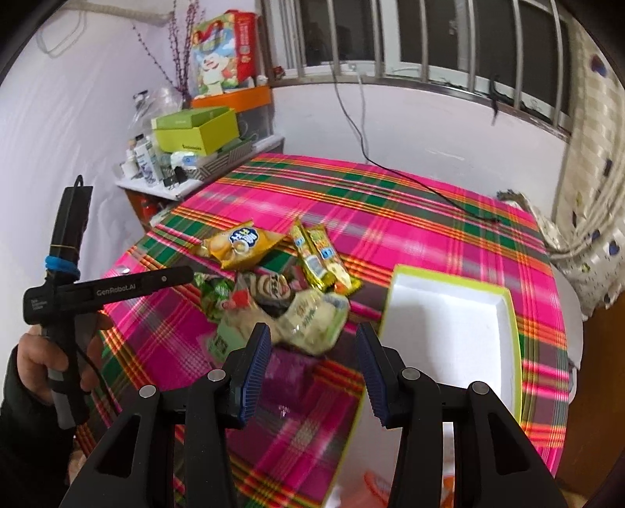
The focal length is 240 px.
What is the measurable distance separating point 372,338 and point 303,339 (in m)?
0.135

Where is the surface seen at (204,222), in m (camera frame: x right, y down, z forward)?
(-0.201, -0.081, 0.416)

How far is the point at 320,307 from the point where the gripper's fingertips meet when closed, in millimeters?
116

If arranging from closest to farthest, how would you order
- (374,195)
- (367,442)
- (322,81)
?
(367,442) → (374,195) → (322,81)

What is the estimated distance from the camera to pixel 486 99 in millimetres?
402

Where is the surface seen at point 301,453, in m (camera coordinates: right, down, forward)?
(-0.009, 0.162, 0.161)

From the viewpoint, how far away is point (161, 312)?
27.9 centimetres

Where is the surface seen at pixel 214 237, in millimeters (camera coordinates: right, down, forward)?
(-129, -37, 299)

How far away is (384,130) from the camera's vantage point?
2.099 feet

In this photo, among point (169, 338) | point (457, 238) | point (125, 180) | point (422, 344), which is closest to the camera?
point (422, 344)

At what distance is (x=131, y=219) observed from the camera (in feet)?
3.301

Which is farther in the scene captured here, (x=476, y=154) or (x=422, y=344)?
(x=476, y=154)

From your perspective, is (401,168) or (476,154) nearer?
(476,154)

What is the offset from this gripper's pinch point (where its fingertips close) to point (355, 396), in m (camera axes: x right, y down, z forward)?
(0.039, 0.084, 0.066)

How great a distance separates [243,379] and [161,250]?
396 millimetres

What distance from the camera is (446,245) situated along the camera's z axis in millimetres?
325

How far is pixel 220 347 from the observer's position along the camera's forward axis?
0.618 ft

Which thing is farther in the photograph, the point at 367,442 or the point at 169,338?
the point at 169,338

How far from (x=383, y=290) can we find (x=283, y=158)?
0.495 m

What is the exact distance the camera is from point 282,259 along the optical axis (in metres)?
0.330

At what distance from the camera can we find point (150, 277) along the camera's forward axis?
0.161 m

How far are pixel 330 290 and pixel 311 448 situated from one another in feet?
0.558

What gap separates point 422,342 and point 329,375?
101 mm

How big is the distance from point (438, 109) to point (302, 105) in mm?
461

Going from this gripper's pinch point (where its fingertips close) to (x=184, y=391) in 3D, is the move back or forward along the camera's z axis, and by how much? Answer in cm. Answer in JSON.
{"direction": "back", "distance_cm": 6.0}

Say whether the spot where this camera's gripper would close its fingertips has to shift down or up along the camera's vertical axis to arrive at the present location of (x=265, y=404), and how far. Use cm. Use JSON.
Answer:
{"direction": "down", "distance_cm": 9.3}

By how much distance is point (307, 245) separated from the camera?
0.998 feet
